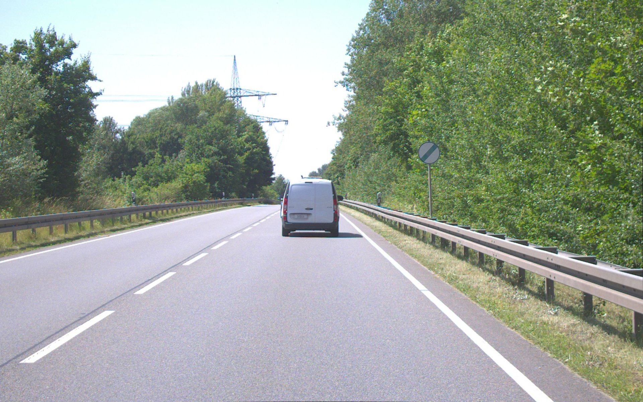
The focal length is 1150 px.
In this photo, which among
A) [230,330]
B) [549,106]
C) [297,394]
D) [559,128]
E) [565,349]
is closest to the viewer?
[297,394]

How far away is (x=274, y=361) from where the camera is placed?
9.80 m

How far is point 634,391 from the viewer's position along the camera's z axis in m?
8.31

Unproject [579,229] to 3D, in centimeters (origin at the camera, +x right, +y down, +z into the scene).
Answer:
(461, 57, 2036)

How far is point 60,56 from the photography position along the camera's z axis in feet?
172

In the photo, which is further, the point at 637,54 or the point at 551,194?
the point at 551,194

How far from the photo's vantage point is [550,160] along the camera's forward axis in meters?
24.4

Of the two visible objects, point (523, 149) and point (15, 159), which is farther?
point (15, 159)

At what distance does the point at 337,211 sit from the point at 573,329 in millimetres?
22214

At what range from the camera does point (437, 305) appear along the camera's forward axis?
1478cm

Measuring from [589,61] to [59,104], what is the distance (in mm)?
32535

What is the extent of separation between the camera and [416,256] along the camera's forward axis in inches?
988

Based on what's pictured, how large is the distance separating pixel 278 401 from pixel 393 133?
65.1 meters

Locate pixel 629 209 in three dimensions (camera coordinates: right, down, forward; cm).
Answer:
(461, 18, 1707)

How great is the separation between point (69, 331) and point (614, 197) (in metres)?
9.56

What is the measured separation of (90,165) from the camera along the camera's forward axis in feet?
178

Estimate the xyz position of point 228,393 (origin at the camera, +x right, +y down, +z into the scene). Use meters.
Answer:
(-0.67, 1.43, 8.40)

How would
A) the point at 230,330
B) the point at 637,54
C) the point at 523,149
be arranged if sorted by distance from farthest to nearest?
the point at 523,149
the point at 637,54
the point at 230,330

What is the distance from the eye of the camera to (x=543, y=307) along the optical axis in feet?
45.2

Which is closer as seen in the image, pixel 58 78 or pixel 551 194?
pixel 551 194

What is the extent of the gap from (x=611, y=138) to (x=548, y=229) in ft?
15.2

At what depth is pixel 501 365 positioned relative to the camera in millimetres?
9706

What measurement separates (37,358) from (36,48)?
43.8m
